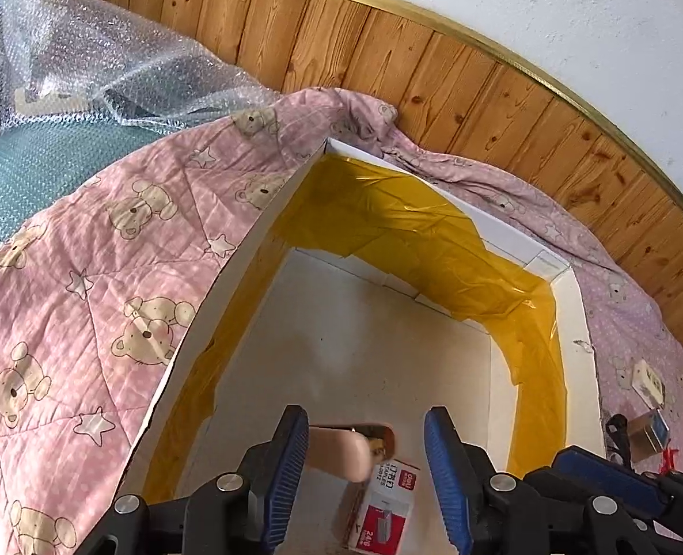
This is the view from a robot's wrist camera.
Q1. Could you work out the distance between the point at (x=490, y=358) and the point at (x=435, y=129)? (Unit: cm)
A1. Roughly 34.2cm in a straight line.

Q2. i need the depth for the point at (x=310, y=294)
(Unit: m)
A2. Close to 0.297m.

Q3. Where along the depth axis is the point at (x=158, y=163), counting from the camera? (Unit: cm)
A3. Estimated at 31.2cm.

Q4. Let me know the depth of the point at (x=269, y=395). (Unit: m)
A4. Its depth is about 0.232m.

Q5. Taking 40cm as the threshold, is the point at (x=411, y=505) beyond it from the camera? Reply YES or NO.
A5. NO

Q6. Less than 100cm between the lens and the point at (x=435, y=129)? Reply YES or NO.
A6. YES

